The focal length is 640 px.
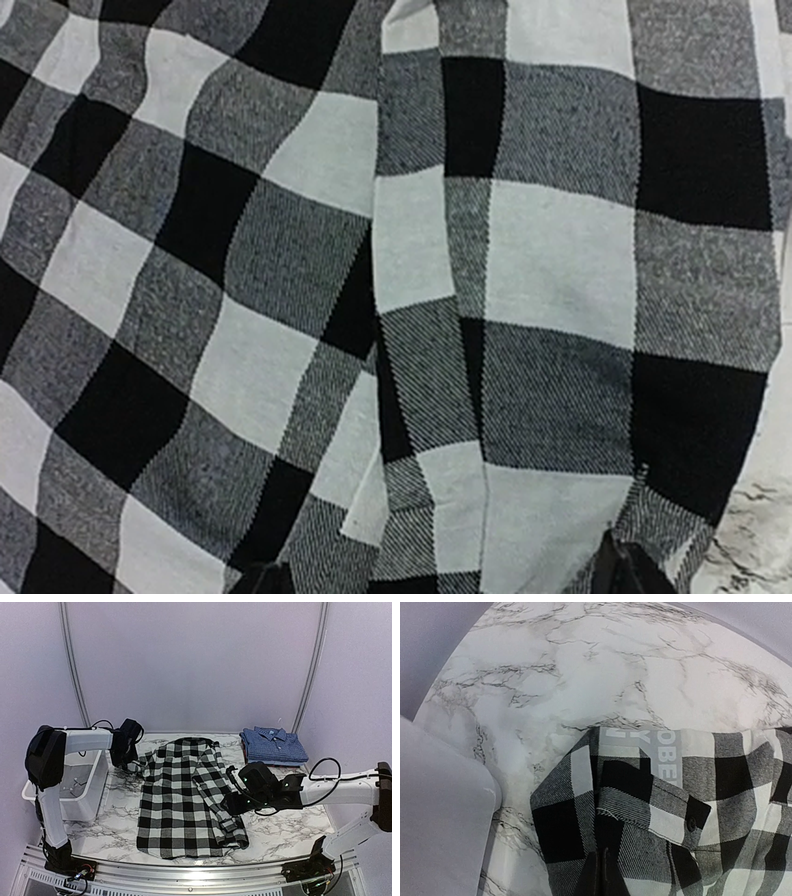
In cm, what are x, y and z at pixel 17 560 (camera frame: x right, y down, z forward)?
(-14.6, 10.2, 20.4)

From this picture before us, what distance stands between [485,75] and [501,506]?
0.12 metres

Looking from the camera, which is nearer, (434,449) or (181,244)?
(434,449)

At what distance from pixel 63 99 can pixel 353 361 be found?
0.584 ft

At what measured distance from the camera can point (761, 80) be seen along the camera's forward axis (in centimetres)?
15.7

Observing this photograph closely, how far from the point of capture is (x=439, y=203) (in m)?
0.18

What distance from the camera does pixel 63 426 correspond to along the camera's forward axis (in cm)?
20.4

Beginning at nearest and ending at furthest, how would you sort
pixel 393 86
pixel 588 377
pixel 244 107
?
pixel 588 377
pixel 393 86
pixel 244 107

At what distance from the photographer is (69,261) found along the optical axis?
0.23 metres

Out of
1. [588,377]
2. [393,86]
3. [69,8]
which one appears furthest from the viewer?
[69,8]

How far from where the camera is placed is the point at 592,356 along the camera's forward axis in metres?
0.16

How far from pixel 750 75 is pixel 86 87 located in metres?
0.25

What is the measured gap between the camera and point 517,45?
7.01 inches

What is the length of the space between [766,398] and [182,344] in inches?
7.18

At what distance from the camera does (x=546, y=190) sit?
16.6 cm

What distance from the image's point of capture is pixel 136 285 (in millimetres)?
216

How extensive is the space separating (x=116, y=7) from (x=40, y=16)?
0.197 feet

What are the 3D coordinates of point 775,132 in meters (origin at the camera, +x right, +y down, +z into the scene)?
(0.106, -0.045, 0.153)

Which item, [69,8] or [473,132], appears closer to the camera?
[473,132]

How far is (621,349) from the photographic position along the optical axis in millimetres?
153

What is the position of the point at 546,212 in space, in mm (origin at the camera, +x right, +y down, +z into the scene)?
(39, -22, 165)

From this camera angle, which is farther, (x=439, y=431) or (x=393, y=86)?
(x=393, y=86)

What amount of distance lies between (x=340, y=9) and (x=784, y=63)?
0.15 meters
